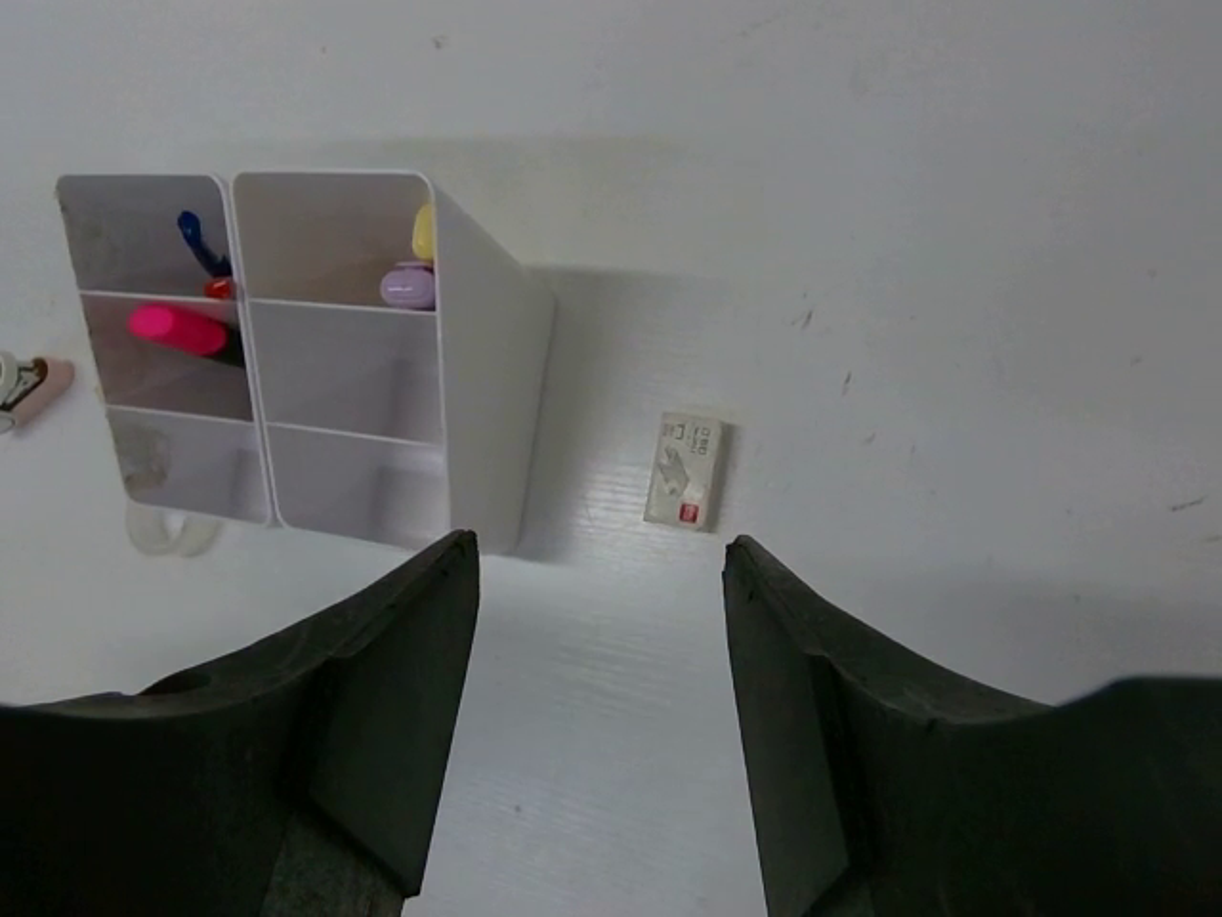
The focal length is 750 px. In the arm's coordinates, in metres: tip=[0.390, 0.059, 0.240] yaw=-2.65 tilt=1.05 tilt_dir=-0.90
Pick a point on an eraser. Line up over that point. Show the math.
Eraser: at (686, 470)
Spot straight below the gripper: (749, 561)
Gap right in the image ≈ -0.027 m
Gap up in the image ≈ 0.042 m
Image right, in the arm's axes = (cos(yaw), sin(yaw)) = (cos(-2.65), sin(-2.65)) = (-0.882, -0.472)
Image up, in the arm's axes = (-sin(yaw), cos(yaw)) = (0.472, -0.882)
Move = gap right × image right + gap up × image up = -0.027 × (-0.882, -0.472) + 0.042 × (0.472, -0.882) = (0.044, -0.024) m
Goal = tip + move = (0.390, 0.059) + (0.044, -0.024) = (0.434, 0.035) m
Distance to move = √(0.044² + (-0.024)²) = 0.050 m
Already lined up (within 0.02 m)? 0.050 ≥ 0.02, so no
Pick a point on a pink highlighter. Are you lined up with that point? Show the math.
Pink highlighter: at (176, 329)
Spot straight below the gripper: (749, 561)
Gap right in the image ≈ -0.243 m
Gap up in the image ≈ 0.101 m
Image right, in the arm's axes = (cos(yaw), sin(yaw)) = (cos(-2.65), sin(-2.65)) = (-0.882, -0.472)
Image up, in the arm's axes = (-sin(yaw), cos(yaw)) = (0.472, -0.882)
Move = gap right × image right + gap up × image up = -0.243 × (-0.882, -0.472) + 0.101 × (0.472, -0.882) = (0.262, 0.026) m
Goal = tip + move = (0.390, 0.059) + (0.262, 0.026) = (0.652, 0.085) m
Distance to move = √(0.262² + 0.026²) = 0.263 m
Lined up (within 0.02 m)? 0.263 ≥ 0.02, so no
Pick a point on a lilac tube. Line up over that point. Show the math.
Lilac tube: at (405, 287)
Spot straight below the gripper: (749, 561)
Gap right in the image ≈ -0.114 m
Gap up in the image ≈ 0.102 m
Image right, in the arm's axes = (cos(yaw), sin(yaw)) = (cos(-2.65), sin(-2.65)) = (-0.882, -0.472)
Image up, in the arm's axes = (-sin(yaw), cos(yaw)) = (0.472, -0.882)
Move = gap right × image right + gap up × image up = -0.114 × (-0.882, -0.472) + 0.102 × (0.472, -0.882) = (0.149, -0.036) m
Goal = tip + move = (0.390, 0.059) + (0.149, -0.036) = (0.539, 0.023) m
Distance to move = √(0.149² + (-0.036)²) = 0.153 m
Already lined up (within 0.02 m)? 0.153 ≥ 0.02, so no
